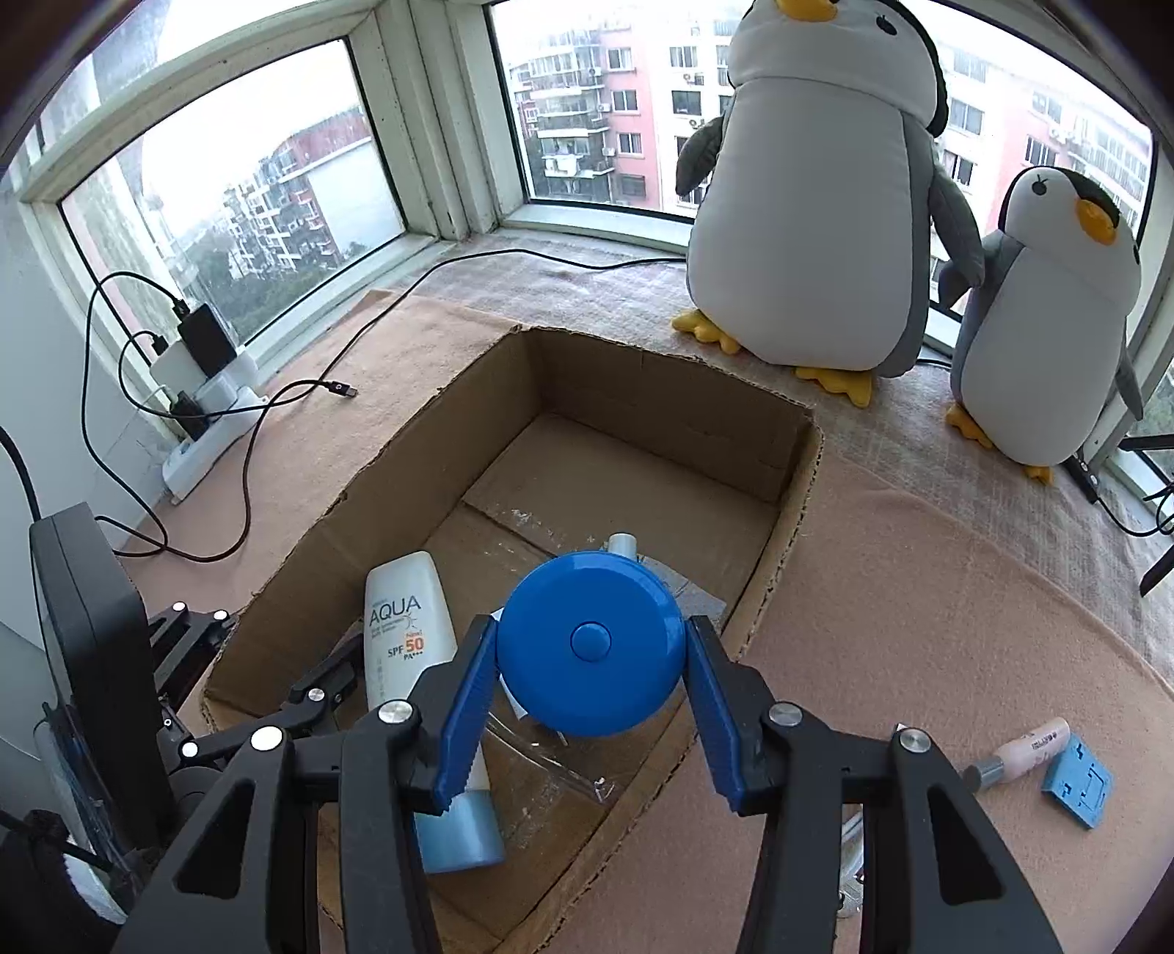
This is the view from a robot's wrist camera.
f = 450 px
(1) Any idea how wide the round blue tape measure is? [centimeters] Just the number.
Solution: 4.7
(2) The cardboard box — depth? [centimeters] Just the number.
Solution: 25.7
